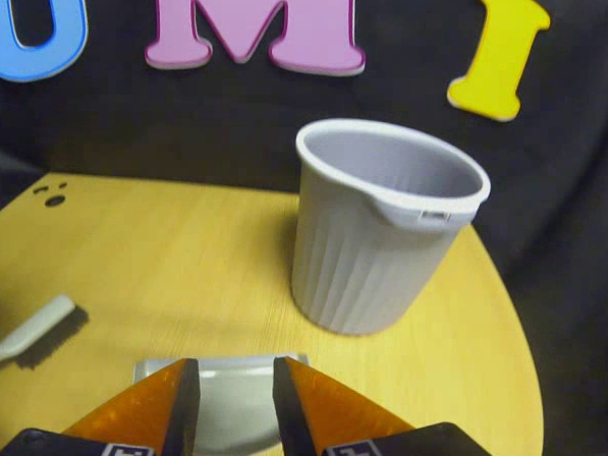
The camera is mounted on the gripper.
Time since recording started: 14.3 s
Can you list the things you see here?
I see a grey ribbed bin, a brush with a pale handle, a silvery dustpan-like object and the gripper's orange and black fingers on a wooden table, with colorful letters on a dark backdrop behind.
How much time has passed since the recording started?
14.3 s have passed since the recording started.
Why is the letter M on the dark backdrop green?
It isn't green; it's pinkish purple.
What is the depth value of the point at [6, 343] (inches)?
9.9
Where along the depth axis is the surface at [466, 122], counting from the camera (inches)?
18.5
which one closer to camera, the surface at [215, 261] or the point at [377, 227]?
point at [377, 227]
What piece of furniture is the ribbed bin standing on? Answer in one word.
Table
